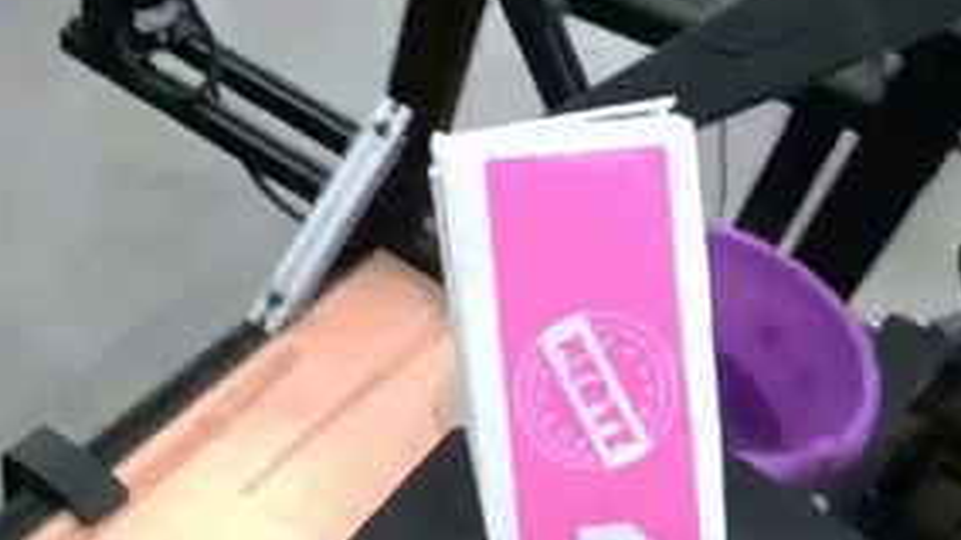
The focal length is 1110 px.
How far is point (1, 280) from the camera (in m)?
1.741
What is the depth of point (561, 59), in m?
0.592
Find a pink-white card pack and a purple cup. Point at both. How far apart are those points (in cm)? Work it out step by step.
Pink-white card pack: at (568, 195), depth: about 7.9 cm
Purple cup: at (796, 341), depth: about 58.0 cm
Difference in the image plane: about 16.0 cm
Depth difference = 58.0 - 7.9 = 50.1 cm
Total distance = sqrt(difference in the image plane^2 + depth difference^2) = sqrt(16.0^2 + 50.1^2) = 52.6 cm
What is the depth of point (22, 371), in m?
1.620
